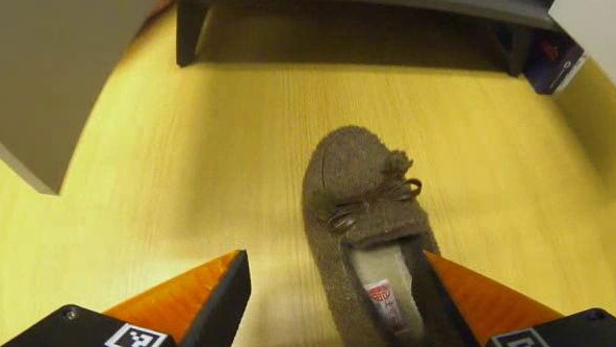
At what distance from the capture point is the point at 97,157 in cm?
29.8

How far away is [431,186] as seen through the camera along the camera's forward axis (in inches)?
12.08

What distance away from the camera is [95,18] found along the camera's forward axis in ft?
0.476

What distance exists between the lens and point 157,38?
1.307ft

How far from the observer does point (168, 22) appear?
1.377ft

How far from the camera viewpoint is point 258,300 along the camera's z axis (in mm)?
247

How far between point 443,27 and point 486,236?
15.21 inches

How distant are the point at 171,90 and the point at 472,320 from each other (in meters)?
0.372

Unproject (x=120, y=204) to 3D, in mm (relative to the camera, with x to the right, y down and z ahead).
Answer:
(-175, 39, 276)

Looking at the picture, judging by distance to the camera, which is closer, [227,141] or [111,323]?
[111,323]

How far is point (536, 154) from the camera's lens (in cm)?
33.4

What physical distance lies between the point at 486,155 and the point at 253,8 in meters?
0.406

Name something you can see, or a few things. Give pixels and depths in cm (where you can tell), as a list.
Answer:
- brown suede shoe (361, 233)
- yellow wood floor (169, 160): 30.4 cm

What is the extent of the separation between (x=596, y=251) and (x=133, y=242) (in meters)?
0.477

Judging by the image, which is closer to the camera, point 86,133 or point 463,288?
point 463,288

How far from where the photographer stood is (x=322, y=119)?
34.2cm

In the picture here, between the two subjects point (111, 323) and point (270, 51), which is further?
point (270, 51)

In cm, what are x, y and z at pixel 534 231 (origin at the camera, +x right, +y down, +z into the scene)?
(22.8, 7.8, 28.2)
